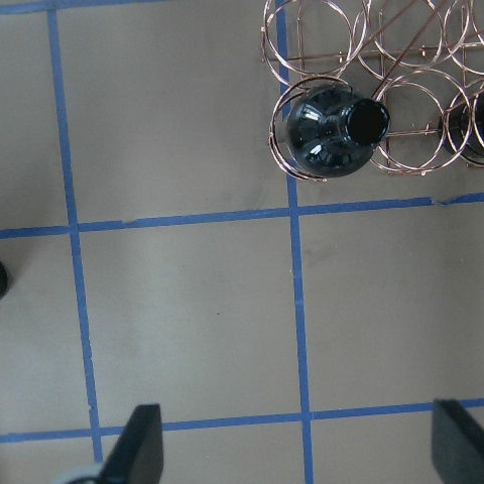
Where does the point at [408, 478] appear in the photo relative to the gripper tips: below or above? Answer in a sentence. In the photo, the point at [408, 478] is below the gripper tips.
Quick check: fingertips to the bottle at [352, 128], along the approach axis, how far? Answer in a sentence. The forward distance from the fingertips along the approach axis to the bottle at [352, 128] is 0.115 m.
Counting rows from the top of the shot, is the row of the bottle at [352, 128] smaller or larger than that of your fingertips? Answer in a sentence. The row number is smaller for the bottle at [352, 128].
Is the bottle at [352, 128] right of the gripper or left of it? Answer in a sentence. The bottle at [352, 128] is positioned to the gripper's right.
